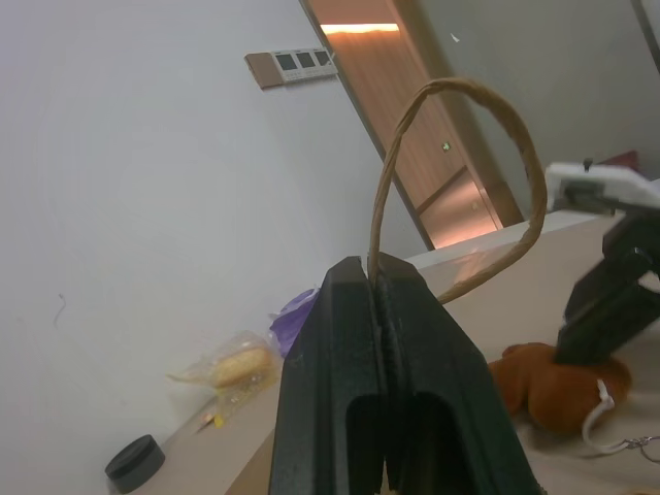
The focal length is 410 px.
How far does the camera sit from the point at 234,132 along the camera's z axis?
0.90 metres

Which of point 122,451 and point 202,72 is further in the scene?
point 202,72

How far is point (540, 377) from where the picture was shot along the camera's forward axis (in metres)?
0.28

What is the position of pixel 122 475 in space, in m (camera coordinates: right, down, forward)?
(-0.273, 0.303, 0.527)

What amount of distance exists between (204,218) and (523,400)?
665 mm

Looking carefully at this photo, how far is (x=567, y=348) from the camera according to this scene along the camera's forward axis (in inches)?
10.40

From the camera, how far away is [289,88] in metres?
1.08

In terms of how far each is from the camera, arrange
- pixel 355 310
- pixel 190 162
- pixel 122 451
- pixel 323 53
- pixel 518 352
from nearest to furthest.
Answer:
pixel 355 310
pixel 518 352
pixel 122 451
pixel 190 162
pixel 323 53

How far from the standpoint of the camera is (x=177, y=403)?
0.66m

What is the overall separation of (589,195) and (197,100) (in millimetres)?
802

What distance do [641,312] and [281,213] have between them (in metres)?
0.76

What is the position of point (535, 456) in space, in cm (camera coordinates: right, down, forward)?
(13.1, 13.5, 25.7)

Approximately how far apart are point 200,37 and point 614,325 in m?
0.96

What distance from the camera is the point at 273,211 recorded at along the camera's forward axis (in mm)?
913

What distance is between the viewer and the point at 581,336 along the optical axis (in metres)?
0.26

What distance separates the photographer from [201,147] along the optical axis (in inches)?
33.00

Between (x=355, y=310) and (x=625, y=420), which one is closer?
(x=355, y=310)

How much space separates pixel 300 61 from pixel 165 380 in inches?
33.63

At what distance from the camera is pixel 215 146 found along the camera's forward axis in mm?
857

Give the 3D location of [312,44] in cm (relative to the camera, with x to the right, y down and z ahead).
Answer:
(-5.1, -59.3, 120.2)

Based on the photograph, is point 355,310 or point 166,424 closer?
point 355,310

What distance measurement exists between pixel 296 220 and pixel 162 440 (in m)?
0.52

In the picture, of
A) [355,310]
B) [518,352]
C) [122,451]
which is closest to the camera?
[355,310]
